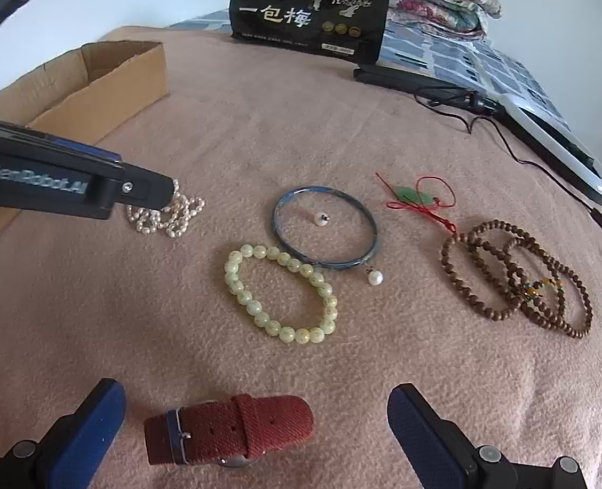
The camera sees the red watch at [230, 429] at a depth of 3.4 in.
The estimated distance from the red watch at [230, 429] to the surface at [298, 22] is 20.2 in.
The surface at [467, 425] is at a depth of 5.5 in.
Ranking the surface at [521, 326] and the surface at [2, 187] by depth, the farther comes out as the surface at [521, 326].
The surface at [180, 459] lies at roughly 3.2 in from the camera.
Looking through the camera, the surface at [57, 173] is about 2.9 in away.
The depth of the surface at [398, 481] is 4.7 in.
